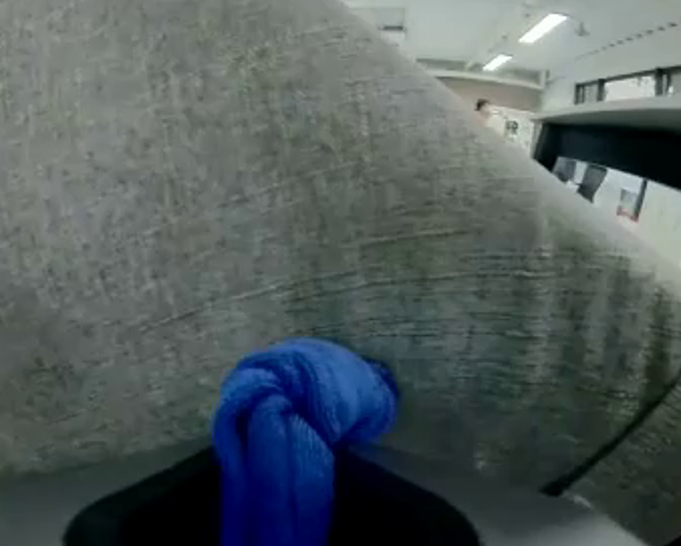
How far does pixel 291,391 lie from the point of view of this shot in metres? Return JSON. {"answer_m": 0.082}
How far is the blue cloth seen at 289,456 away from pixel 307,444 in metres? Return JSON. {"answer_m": 0.006}
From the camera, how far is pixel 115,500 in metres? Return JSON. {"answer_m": 0.049}
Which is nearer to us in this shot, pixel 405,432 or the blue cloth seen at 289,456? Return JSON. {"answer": "blue cloth seen at 289,456"}
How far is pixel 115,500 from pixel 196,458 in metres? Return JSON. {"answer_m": 0.025}
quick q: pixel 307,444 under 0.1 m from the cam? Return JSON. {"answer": true}
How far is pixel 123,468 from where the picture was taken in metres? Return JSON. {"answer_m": 0.063}
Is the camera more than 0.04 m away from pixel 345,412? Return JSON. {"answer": true}
